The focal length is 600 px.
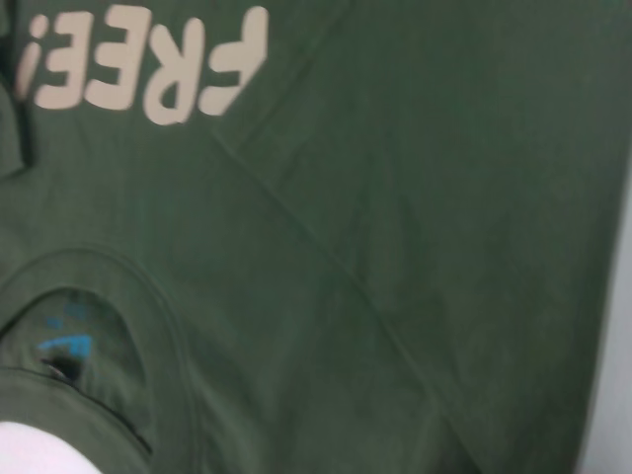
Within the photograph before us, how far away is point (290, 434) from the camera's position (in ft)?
0.762

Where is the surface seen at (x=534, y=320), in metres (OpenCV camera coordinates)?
(0.068, 0.026, 0.192)

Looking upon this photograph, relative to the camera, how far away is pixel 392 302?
21.9 cm

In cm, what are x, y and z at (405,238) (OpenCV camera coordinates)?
(3.1, 0.0, 21.9)

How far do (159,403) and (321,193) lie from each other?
0.119 m

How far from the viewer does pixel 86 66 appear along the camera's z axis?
32.1 centimetres

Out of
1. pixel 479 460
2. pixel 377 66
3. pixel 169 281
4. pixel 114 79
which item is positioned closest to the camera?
pixel 479 460

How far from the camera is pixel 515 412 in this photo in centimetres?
19.3

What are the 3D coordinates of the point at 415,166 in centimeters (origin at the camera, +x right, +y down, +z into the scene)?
(3.4, -2.7, 22.1)

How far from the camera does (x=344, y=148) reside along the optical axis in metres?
0.237

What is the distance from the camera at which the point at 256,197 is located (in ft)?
0.838

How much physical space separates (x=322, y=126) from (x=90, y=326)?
152mm

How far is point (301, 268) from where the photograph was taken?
24.0 centimetres

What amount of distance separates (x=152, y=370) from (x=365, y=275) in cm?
11.3

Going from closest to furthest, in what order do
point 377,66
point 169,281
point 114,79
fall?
point 377,66, point 169,281, point 114,79

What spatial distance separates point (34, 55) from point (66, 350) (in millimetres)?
170

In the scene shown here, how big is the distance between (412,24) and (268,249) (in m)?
0.105

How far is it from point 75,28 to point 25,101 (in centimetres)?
5.2

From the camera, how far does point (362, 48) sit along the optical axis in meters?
0.238

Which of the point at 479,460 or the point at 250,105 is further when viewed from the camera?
the point at 250,105

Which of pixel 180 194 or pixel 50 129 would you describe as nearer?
pixel 180 194

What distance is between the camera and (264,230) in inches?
9.89
